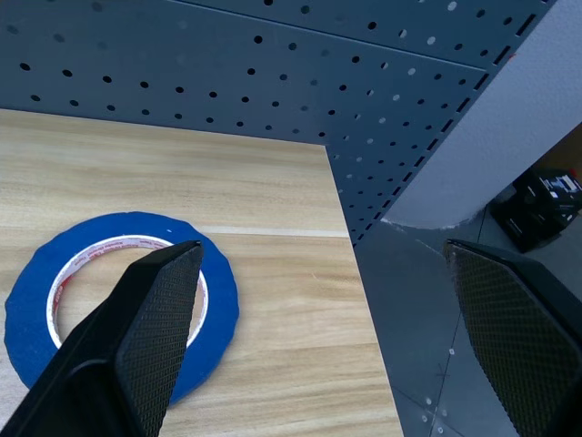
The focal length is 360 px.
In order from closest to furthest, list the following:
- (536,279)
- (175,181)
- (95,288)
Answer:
1. (536,279)
2. (95,288)
3. (175,181)

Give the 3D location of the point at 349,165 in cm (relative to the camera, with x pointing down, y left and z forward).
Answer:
(-5.6, -6.8, 39.5)

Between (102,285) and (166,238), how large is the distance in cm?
4.4

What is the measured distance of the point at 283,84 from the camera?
0.29 meters

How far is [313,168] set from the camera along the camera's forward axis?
318mm

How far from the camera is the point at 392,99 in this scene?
0.32 m

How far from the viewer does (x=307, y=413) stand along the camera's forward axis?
0.615 feet

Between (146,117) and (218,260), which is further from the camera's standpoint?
(146,117)

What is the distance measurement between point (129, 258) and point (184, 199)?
58 mm

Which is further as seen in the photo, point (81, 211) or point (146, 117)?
point (146, 117)

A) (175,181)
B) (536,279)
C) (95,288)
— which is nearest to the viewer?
(536,279)

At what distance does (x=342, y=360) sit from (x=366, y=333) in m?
0.03

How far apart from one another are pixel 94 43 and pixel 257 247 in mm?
177

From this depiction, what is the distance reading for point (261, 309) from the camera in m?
0.22

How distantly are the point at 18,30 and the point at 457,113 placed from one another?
0.36m

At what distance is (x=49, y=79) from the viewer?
0.836ft

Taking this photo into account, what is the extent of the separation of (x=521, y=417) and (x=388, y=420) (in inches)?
5.77

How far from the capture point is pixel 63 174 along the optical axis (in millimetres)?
241

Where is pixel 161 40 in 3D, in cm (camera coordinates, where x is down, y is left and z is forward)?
(-12.0, 8.6, 24.3)

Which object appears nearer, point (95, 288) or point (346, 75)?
point (95, 288)

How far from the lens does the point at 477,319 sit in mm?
86

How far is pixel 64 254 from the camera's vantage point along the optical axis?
198 millimetres

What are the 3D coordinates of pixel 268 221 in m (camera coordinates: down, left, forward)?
(0.004, 0.014, 0.262)
